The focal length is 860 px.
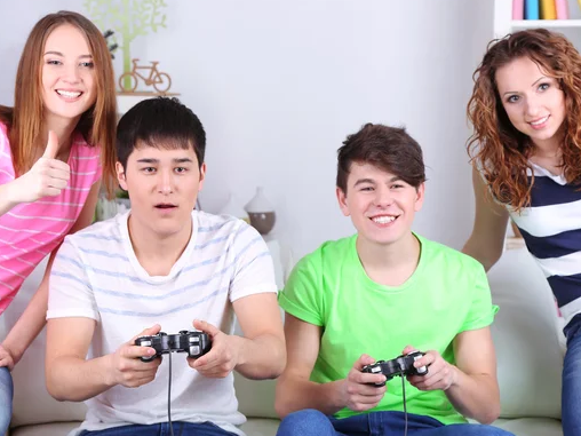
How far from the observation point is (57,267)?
1748mm

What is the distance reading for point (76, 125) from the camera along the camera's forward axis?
2.04 meters

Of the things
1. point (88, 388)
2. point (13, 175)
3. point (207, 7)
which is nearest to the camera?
point (88, 388)

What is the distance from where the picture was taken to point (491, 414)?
1.74m

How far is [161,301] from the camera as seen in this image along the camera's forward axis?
1.73 m

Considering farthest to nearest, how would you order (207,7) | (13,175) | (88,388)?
1. (207,7)
2. (13,175)
3. (88,388)

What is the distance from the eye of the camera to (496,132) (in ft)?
6.43

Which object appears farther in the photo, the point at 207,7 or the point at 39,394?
the point at 207,7

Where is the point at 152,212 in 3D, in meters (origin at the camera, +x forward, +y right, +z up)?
(1.71, -0.27, 0.01)

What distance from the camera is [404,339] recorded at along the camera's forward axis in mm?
1788

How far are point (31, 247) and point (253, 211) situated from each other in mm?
1333

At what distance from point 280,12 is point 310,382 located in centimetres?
192

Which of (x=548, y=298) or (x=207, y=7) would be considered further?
(x=207, y=7)

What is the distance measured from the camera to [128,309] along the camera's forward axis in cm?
172

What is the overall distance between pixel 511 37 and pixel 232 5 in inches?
62.5

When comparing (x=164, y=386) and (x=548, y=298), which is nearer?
(x=164, y=386)

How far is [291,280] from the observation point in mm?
1848

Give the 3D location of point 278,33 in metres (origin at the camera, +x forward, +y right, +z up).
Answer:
(3.30, -0.05, 0.71)

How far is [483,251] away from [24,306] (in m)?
1.15

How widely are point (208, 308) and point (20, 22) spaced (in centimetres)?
194

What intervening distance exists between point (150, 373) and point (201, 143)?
0.53 m

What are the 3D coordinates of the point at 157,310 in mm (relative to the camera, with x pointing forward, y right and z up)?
(1724, -268, -186)

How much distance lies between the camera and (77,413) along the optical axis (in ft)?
6.85
